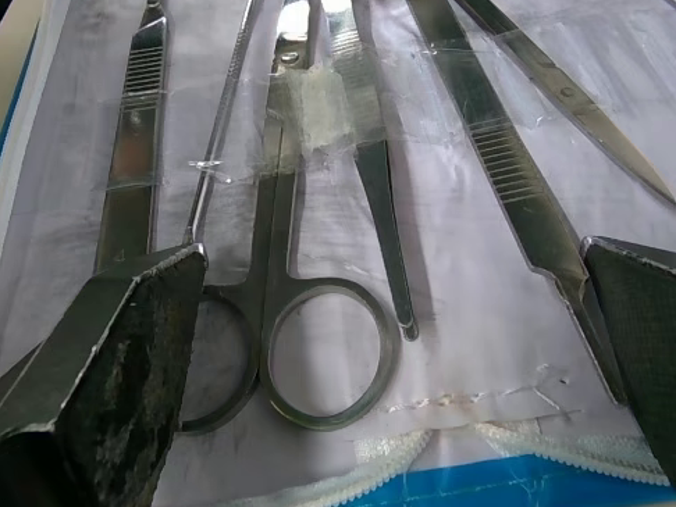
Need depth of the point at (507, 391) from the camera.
9.0 cm

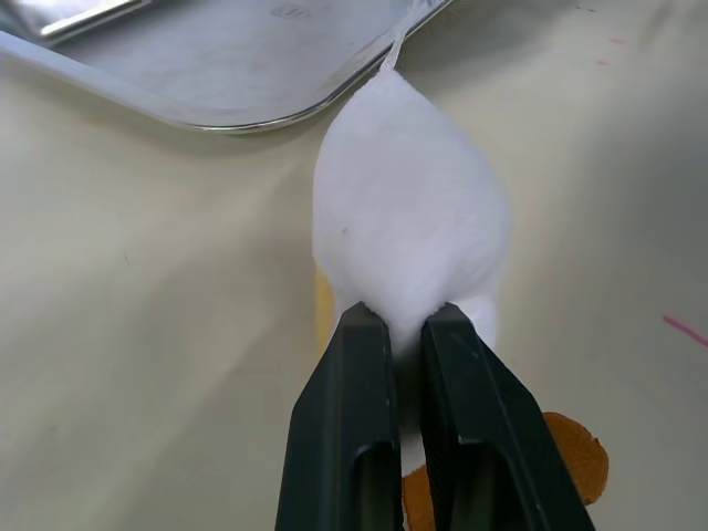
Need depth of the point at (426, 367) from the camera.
7.0 cm

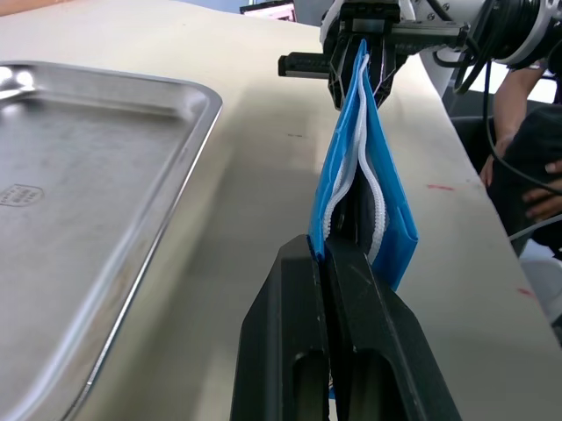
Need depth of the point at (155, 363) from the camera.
13.2 cm

